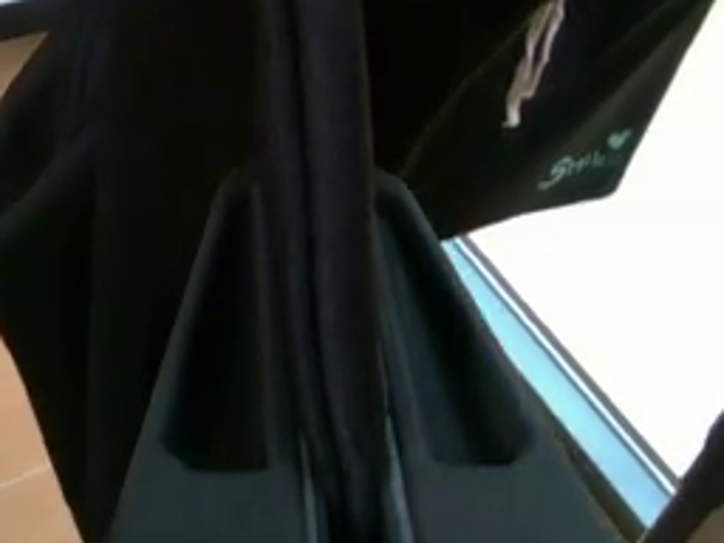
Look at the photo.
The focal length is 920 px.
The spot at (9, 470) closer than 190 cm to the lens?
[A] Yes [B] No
[A] Yes
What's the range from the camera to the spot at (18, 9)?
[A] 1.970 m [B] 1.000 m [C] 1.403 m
[A] 1.970 m
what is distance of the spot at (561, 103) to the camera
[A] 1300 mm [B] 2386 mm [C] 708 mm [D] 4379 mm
[C] 708 mm
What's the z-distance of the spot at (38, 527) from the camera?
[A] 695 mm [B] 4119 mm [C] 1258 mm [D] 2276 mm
[C] 1258 mm
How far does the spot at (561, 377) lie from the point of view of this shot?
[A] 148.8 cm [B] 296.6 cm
[A] 148.8 cm
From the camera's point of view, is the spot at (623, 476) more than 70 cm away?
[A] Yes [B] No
[A] Yes
